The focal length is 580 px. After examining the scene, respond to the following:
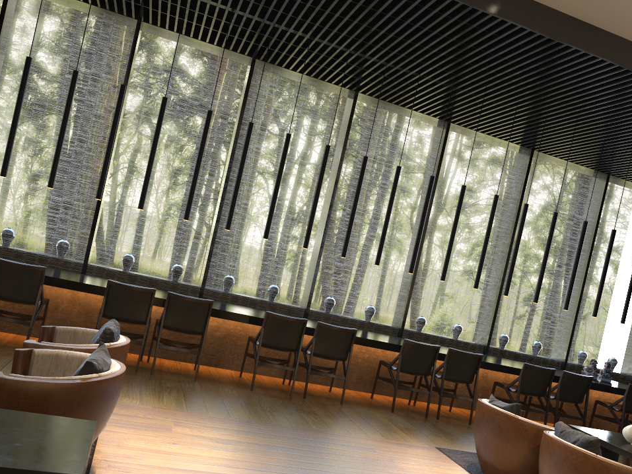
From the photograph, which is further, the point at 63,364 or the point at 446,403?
the point at 446,403

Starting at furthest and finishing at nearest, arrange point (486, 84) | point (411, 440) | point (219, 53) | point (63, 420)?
point (219, 53) → point (486, 84) → point (411, 440) → point (63, 420)

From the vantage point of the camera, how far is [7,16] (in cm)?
724

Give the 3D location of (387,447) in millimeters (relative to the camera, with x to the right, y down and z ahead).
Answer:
(610, 1803, 4884)

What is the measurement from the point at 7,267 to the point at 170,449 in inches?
107

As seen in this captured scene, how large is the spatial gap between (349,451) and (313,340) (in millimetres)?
1795

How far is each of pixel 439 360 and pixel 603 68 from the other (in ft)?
12.0

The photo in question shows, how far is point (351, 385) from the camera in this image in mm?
7131

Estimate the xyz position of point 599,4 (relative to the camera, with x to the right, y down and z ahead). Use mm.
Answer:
(2500, -2042, 5288)

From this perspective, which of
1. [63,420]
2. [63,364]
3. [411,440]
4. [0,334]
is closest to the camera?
[63,420]

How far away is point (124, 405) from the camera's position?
14.6 ft

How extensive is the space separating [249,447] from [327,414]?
5.30ft

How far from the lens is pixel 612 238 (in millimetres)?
8214

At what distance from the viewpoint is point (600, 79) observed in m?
6.26

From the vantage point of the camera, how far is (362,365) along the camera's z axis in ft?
23.5

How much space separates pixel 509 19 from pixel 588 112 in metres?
2.47

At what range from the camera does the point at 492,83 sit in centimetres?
694

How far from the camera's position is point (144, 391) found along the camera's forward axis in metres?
4.97

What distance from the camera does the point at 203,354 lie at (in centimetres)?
663

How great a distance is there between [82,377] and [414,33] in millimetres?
4902

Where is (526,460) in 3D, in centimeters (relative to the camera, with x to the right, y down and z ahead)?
(160, 170, 434)

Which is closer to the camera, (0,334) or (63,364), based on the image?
(63,364)

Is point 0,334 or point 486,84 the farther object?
point 486,84
